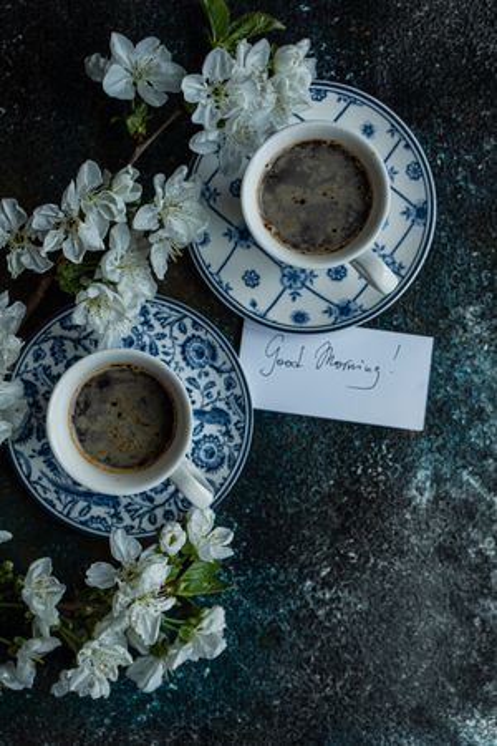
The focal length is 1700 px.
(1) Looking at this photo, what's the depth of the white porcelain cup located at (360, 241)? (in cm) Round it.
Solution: Approximately 98 cm
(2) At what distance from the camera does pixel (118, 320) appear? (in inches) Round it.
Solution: Approximately 37 in
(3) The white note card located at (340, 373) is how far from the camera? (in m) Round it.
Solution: Approximately 1.02 m
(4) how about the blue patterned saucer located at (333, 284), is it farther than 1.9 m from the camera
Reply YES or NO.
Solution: NO
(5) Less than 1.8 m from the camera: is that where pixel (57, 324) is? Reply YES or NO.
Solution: YES
